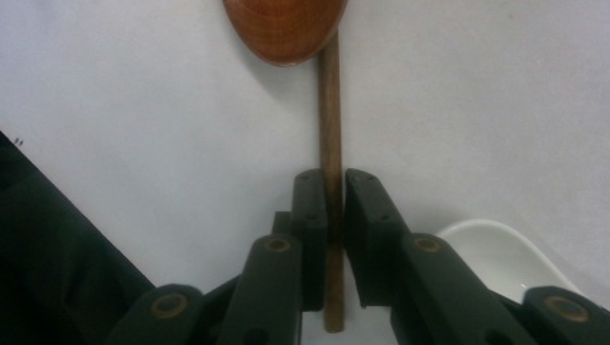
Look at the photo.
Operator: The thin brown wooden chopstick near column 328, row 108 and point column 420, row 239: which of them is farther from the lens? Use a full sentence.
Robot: Comparing point column 420, row 239 and the thin brown wooden chopstick near column 328, row 108, the more distant object is the thin brown wooden chopstick near column 328, row 108.
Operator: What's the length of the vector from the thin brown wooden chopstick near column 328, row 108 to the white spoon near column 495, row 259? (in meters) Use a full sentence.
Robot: As the crow flies, the thin brown wooden chopstick near column 328, row 108 to the white spoon near column 495, row 259 is 0.079 metres.
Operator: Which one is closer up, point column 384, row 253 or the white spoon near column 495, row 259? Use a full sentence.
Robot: Between point column 384, row 253 and the white spoon near column 495, row 259, the one more in the foreground is point column 384, row 253.
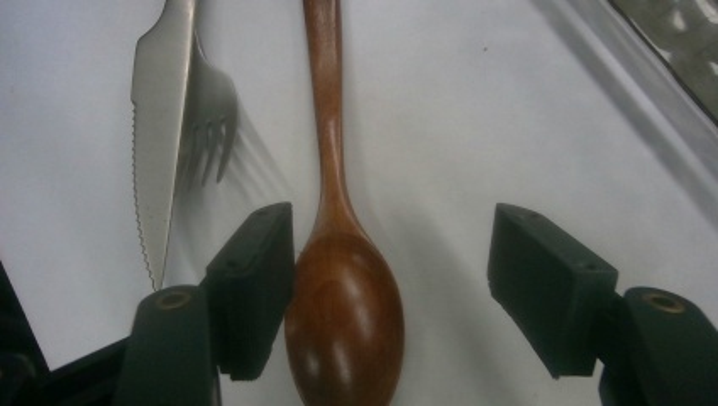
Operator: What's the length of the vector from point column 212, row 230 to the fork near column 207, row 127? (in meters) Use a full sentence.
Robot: As the crow flies, point column 212, row 230 to the fork near column 207, row 127 is 0.041 metres.
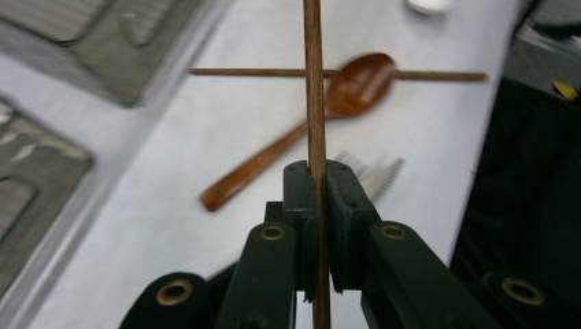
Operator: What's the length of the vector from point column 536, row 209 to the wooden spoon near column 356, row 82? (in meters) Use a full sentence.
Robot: As the crow flies, point column 536, row 209 to the wooden spoon near column 356, row 82 is 0.200 metres.
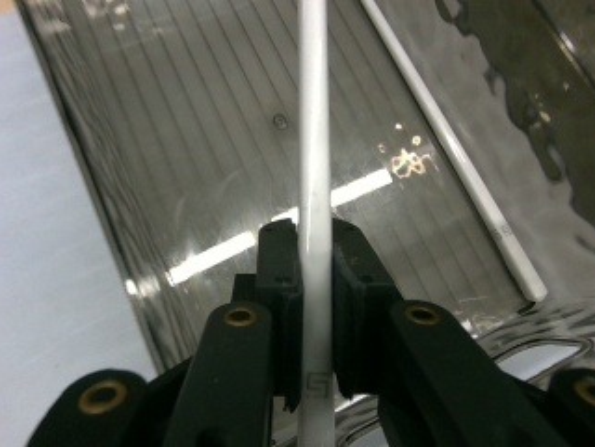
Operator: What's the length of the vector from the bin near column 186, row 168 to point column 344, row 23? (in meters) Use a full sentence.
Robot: As the crow flies, the bin near column 186, row 168 to point column 344, row 23 is 0.112 metres.
